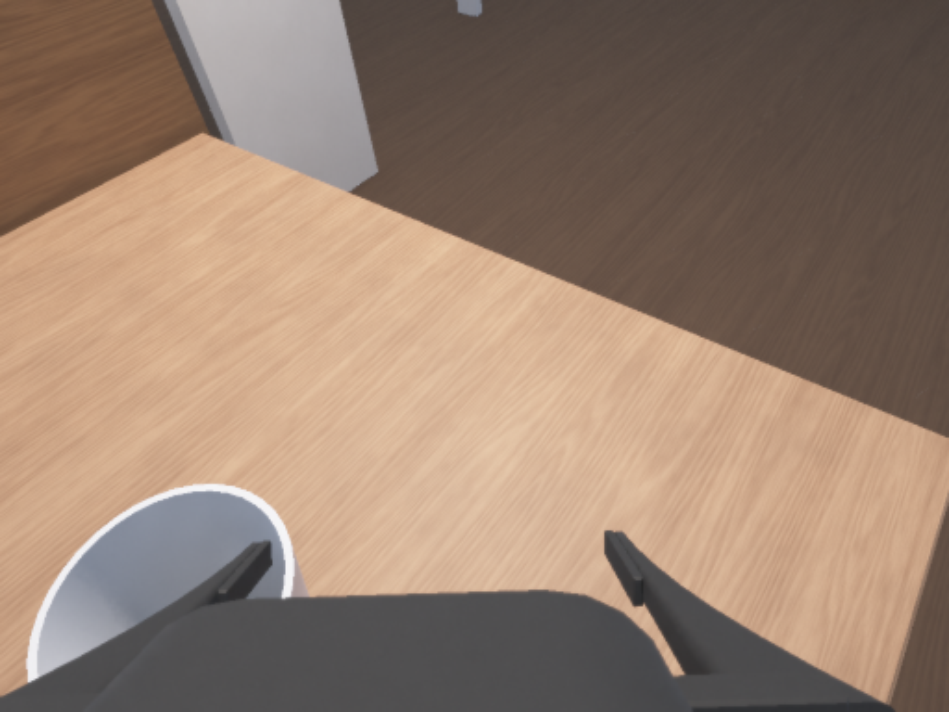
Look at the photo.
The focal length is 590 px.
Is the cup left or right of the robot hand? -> Left.
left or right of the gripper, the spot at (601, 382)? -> Right.
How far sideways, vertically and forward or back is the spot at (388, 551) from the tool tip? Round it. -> 4 cm to the left, 7 cm down, 16 cm forward.
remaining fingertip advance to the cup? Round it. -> Approx. 10 cm.
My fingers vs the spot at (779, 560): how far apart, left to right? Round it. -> 16 cm to the right.
